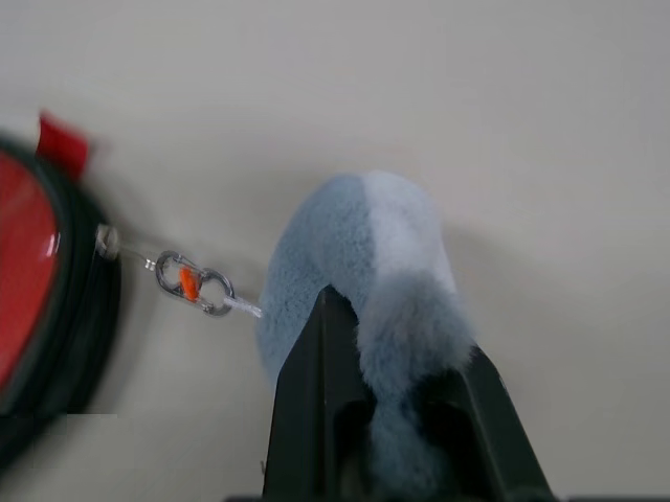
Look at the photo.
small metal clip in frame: Y.
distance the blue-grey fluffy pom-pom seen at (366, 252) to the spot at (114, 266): 13.4 cm.
